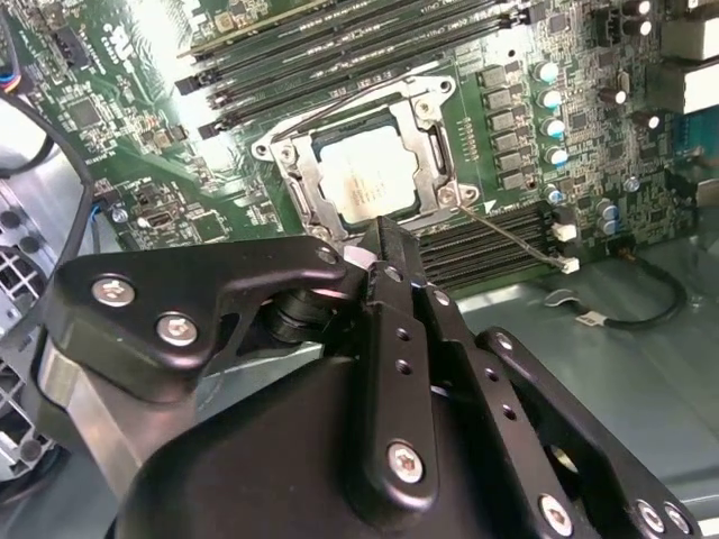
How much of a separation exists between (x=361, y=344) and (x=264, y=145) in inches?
6.23

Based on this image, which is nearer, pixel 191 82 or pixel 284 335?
pixel 284 335

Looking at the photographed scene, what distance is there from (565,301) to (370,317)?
7.20 inches

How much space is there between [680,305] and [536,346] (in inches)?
2.64

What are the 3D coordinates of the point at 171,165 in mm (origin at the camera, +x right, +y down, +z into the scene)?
(-97, -53, 230)

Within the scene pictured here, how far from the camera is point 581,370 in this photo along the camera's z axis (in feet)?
0.665

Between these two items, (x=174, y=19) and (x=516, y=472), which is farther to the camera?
(x=174, y=19)

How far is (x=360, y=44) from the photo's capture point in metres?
0.199

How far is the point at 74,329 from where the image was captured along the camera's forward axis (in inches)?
2.58

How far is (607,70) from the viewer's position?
207 mm

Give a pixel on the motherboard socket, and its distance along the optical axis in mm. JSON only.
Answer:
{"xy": [294, 168], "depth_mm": 226}

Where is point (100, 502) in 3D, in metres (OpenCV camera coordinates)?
(-0.134, 0.123, 0.229)

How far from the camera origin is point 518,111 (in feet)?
0.706

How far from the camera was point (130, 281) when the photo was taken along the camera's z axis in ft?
0.244

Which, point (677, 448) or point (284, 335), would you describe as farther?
point (677, 448)

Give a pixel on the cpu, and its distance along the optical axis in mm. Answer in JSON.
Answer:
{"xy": [363, 181], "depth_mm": 225}

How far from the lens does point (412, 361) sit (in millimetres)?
86

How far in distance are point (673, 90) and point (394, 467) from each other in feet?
0.704

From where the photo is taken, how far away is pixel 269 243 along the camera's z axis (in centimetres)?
10.7
